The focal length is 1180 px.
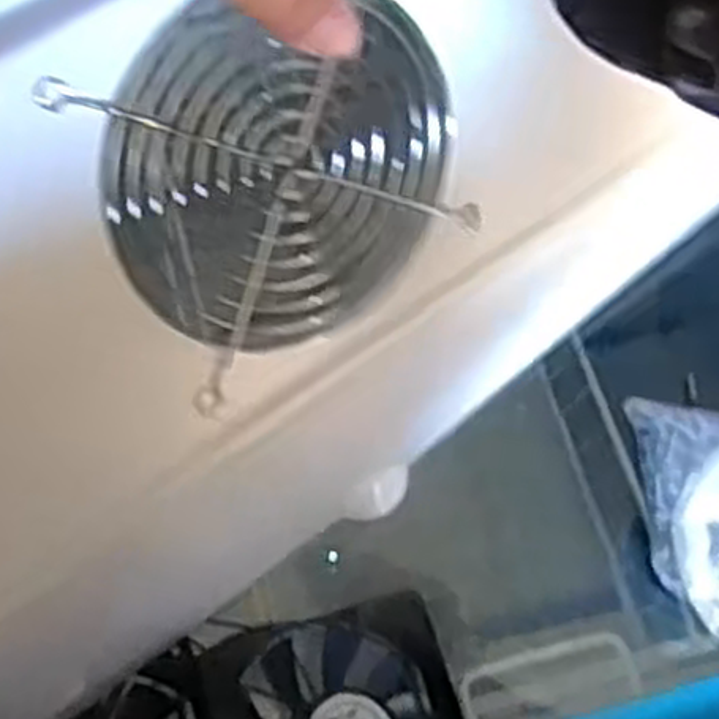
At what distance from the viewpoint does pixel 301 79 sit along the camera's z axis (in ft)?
1.079

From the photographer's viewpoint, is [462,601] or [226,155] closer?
[226,155]

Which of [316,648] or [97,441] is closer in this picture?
[97,441]

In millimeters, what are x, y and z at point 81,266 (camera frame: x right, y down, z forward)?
(-75, -25, 316)

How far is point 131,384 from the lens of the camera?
0.337 m

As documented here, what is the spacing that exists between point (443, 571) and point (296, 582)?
13.1 cm

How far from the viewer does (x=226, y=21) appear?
0.312 metres

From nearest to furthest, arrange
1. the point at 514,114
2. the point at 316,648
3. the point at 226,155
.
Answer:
the point at 226,155 < the point at 514,114 < the point at 316,648

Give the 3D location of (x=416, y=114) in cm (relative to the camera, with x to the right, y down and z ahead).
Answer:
(1.7, -7.4, 35.2)

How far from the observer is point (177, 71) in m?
0.310

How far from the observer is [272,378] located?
0.364 metres

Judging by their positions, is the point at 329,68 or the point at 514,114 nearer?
the point at 329,68

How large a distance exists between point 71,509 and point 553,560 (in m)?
0.745

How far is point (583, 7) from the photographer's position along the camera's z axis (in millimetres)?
260

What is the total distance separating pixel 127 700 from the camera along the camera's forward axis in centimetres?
58.8

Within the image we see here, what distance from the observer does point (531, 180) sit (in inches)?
15.41

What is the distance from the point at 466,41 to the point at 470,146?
3.3 centimetres

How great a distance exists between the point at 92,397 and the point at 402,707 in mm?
311

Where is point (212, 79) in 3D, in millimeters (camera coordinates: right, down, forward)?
(-40, -76, 316)

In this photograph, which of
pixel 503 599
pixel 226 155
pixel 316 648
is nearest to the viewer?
pixel 226 155

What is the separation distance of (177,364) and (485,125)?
0.121 meters

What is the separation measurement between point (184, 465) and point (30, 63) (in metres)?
0.130

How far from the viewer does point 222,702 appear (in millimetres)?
566
